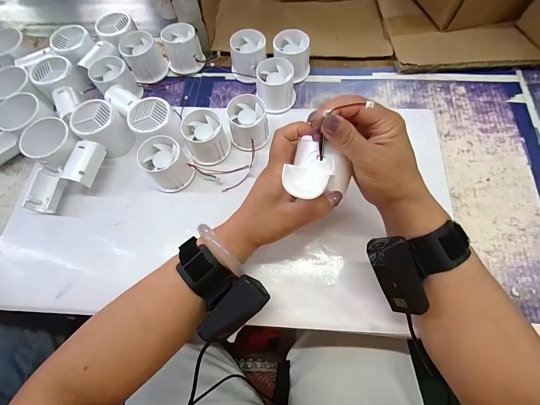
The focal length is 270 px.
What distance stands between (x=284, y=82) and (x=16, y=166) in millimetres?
395

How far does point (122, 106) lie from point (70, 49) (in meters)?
0.143

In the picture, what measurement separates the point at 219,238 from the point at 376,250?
14.6 centimetres

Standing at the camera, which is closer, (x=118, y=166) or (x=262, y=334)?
(x=118, y=166)

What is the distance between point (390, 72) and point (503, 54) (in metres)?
0.167

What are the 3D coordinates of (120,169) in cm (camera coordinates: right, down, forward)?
(-21.0, -4.7, 37.6)

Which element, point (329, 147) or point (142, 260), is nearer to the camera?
point (329, 147)

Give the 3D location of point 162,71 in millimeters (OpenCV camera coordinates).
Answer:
(-169, -205, 422)

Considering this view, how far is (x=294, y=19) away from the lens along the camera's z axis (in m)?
0.482

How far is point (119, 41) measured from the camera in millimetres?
398

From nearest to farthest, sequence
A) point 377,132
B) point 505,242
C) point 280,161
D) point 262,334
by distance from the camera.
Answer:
point 377,132
point 280,161
point 505,242
point 262,334

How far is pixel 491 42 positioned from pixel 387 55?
0.161m

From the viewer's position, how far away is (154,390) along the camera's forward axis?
434 mm

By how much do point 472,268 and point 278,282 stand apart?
185mm

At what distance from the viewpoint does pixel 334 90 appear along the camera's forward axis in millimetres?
407

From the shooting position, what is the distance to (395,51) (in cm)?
41.5

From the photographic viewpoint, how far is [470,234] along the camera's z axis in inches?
12.52

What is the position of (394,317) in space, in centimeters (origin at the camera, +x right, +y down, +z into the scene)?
(13.0, 12.0, 28.0)

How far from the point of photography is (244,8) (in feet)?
1.587

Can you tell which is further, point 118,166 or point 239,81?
point 239,81

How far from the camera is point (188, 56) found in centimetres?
40.5

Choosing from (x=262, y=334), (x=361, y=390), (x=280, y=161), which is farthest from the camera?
(x=262, y=334)

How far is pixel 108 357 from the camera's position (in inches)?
9.10
